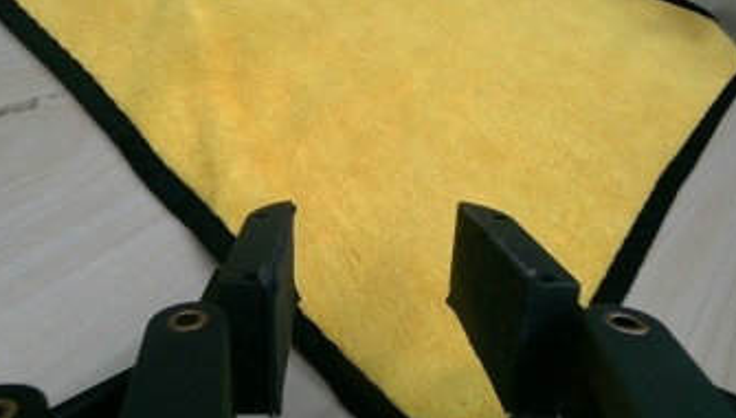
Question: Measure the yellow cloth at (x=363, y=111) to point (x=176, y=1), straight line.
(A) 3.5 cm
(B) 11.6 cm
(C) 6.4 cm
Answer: (B) 11.6 cm

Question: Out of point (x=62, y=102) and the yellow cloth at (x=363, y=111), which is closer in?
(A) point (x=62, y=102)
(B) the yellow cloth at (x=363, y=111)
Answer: (A) point (x=62, y=102)

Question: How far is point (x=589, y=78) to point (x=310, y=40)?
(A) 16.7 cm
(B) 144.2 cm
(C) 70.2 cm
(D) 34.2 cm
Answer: (A) 16.7 cm

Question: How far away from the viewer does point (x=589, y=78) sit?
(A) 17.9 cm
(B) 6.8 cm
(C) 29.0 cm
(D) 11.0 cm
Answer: (C) 29.0 cm

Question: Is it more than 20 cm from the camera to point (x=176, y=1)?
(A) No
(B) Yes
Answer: (B) Yes

